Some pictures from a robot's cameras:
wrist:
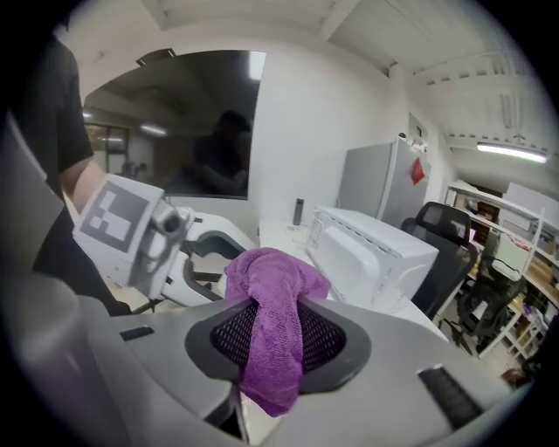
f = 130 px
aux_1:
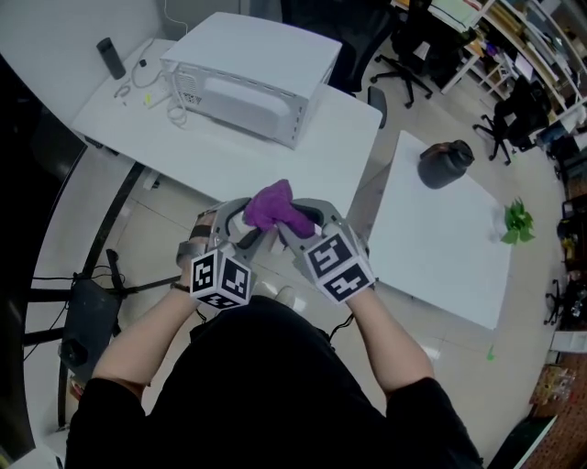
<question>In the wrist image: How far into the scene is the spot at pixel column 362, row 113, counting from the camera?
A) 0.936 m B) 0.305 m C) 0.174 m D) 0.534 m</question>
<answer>A)</answer>
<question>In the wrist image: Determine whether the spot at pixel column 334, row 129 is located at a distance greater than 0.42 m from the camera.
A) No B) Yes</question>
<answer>B)</answer>
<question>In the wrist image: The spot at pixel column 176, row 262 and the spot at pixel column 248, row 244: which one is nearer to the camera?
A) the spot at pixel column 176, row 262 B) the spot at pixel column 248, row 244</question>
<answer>A)</answer>
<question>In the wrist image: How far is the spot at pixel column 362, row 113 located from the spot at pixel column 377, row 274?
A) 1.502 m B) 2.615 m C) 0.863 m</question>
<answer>A)</answer>
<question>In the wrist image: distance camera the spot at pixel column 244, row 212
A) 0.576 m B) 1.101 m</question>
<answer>B)</answer>
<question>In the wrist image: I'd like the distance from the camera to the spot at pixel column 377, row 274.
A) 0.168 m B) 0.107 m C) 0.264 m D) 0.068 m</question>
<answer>C)</answer>
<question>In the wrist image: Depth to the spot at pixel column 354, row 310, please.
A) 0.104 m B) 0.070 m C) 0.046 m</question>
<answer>B)</answer>
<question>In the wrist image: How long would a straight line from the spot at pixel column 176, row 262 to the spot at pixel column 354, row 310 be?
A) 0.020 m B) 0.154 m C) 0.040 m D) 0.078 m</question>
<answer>B)</answer>
